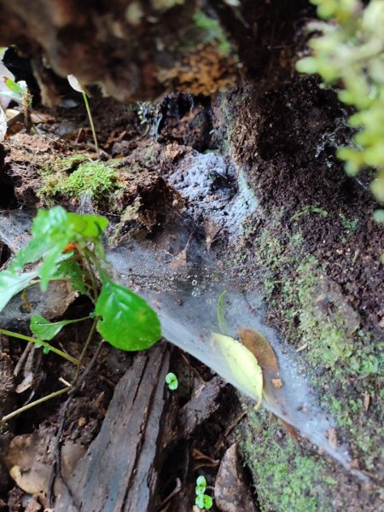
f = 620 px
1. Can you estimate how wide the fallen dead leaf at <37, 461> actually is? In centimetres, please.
around 4.1 cm
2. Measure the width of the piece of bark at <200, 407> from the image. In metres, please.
around 0.017 m
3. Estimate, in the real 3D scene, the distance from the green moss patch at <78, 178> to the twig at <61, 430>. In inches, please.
around 6.8 in
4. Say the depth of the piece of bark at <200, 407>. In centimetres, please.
around 41.3 cm
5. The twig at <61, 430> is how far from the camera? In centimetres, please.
around 42.5 cm
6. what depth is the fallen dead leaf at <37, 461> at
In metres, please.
around 0.425 m
